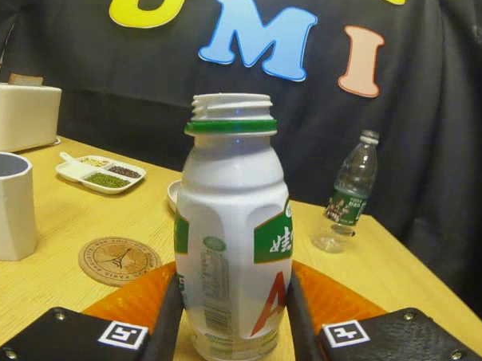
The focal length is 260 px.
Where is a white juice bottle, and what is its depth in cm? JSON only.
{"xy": [233, 219], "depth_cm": 9.2}
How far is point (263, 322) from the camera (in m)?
0.11
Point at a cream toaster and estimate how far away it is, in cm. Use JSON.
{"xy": [17, 107], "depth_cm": 43.6}
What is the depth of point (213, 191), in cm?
9.5
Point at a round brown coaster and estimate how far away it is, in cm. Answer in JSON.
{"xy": [120, 259], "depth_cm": 25.3}
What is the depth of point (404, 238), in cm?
73.0
